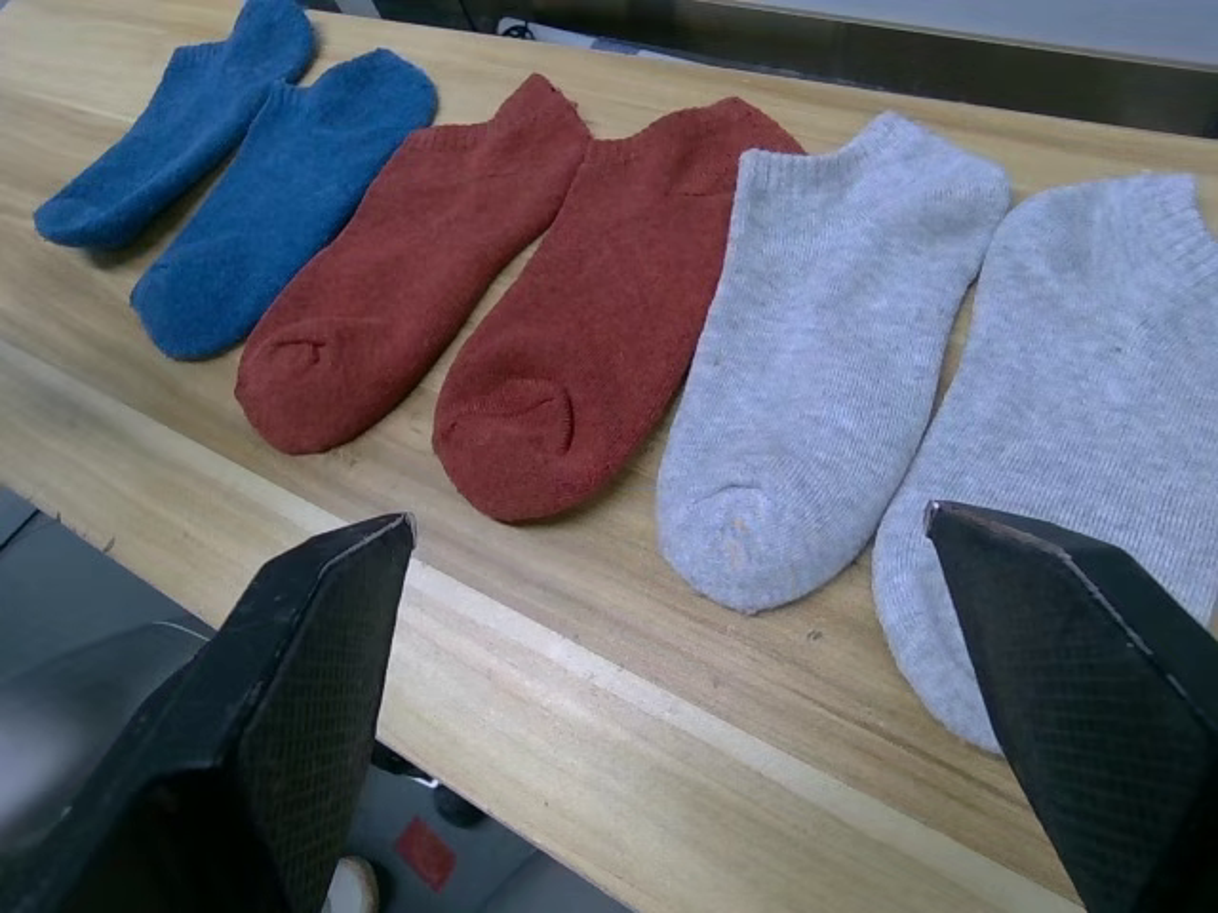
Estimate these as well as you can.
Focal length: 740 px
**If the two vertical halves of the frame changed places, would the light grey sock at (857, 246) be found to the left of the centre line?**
Yes

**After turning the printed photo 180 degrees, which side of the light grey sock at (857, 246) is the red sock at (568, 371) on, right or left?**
Right

